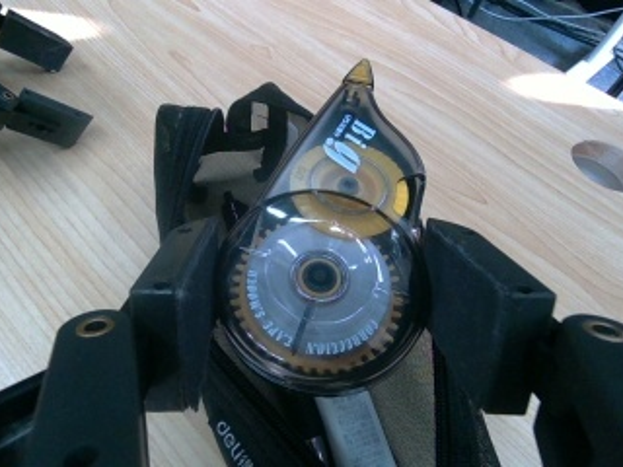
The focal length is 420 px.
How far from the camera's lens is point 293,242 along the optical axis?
0.299 ft

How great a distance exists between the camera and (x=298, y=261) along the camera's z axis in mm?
90

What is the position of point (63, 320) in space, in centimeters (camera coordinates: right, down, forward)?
(-11.4, 4.0, 18.5)

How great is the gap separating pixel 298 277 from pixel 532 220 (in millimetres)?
229

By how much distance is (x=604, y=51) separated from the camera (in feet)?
5.128

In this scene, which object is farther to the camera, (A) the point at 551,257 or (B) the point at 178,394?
(A) the point at 551,257

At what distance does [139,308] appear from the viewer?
0.225 feet

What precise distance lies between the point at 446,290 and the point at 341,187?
0.032m

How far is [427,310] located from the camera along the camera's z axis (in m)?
0.095

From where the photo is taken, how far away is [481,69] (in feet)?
1.186

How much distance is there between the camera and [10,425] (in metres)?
0.061

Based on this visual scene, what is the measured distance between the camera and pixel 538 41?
169.1cm

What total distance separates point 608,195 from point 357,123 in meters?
0.266

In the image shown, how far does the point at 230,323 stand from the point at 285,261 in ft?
0.058

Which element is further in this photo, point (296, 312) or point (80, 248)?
point (80, 248)

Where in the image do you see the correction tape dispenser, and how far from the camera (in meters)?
(331, 257), 0.091 meters

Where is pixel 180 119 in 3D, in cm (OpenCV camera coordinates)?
(-5.7, -4.9, 17.8)

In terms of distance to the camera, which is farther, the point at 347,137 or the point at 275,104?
the point at 275,104
